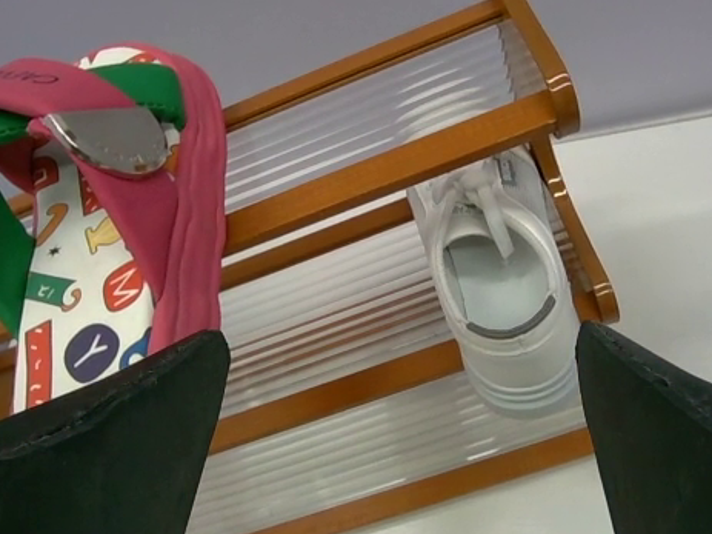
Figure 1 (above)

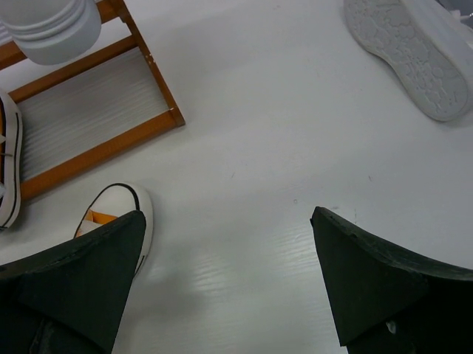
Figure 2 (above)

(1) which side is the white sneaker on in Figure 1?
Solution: Right
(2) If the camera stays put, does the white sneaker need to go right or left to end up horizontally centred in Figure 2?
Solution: Right
